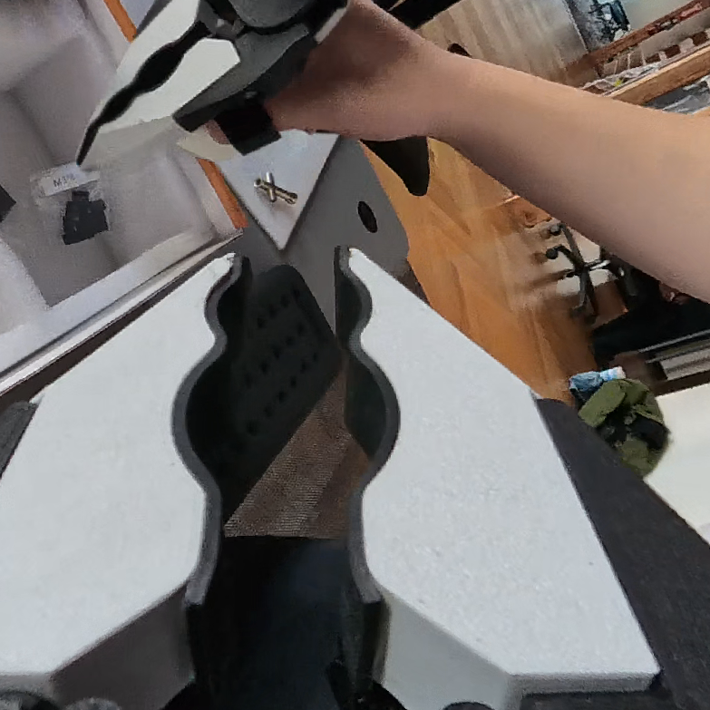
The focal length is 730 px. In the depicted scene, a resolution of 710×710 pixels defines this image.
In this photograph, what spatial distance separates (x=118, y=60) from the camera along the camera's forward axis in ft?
1.239

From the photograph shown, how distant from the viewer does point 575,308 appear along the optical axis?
16.035 ft

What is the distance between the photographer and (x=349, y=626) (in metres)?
0.387

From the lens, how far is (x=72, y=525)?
0.077m

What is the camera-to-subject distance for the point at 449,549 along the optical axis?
7.7 cm

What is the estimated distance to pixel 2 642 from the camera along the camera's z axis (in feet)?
0.215

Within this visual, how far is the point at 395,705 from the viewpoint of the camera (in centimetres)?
33.1

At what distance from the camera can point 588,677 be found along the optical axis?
67mm
